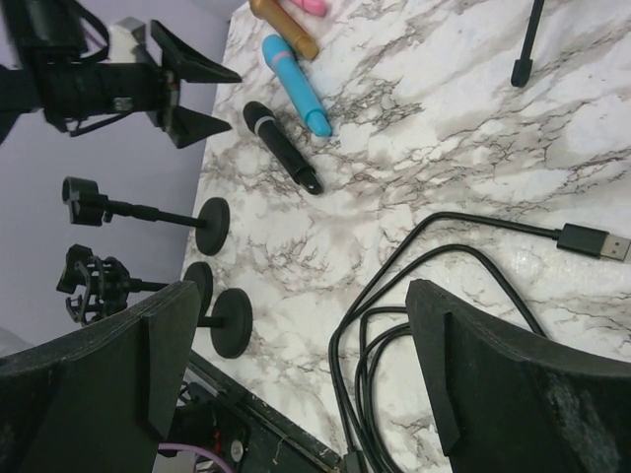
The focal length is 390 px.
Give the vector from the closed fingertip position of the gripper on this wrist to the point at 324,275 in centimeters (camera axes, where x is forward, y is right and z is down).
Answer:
(32.6, 1.4, 2.5)

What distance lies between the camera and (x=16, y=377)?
61mm

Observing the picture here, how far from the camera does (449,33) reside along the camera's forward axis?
1.293ft

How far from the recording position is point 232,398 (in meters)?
0.584

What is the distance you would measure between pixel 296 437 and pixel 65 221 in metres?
0.572

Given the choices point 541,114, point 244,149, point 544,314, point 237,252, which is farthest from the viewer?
point 244,149

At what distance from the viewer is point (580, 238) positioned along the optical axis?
267 mm

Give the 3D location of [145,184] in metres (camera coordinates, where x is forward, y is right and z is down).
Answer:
(0.794, -0.356, -0.111)

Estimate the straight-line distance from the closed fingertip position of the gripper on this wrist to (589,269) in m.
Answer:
0.231

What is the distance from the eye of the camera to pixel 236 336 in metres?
0.583

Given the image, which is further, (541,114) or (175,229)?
(175,229)

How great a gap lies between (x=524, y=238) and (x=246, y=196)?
1.483 ft

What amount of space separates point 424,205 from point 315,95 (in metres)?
0.263

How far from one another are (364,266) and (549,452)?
1.202ft

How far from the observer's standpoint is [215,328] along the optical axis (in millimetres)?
629

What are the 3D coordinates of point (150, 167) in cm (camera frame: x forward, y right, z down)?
(79.8, -34.7, -14.8)

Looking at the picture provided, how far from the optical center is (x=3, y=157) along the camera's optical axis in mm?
647

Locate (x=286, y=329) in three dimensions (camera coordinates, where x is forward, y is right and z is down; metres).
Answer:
(0.513, -0.042, 0.121)

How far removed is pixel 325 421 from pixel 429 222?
0.820ft

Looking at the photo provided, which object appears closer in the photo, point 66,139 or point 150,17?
point 66,139

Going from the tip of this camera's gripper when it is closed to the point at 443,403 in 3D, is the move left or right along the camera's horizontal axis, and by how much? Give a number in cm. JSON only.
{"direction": "right", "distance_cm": 4.1}

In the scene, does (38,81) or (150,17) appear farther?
(150,17)

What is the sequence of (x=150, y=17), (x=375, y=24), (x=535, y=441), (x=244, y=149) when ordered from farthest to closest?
(x=150, y=17)
(x=244, y=149)
(x=375, y=24)
(x=535, y=441)

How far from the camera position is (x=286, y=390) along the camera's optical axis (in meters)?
0.493

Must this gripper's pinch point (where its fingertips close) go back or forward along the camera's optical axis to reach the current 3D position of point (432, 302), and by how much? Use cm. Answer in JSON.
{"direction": "back", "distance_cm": 3.3}

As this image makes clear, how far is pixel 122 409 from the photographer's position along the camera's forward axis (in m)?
0.090

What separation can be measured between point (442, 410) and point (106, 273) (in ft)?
1.691
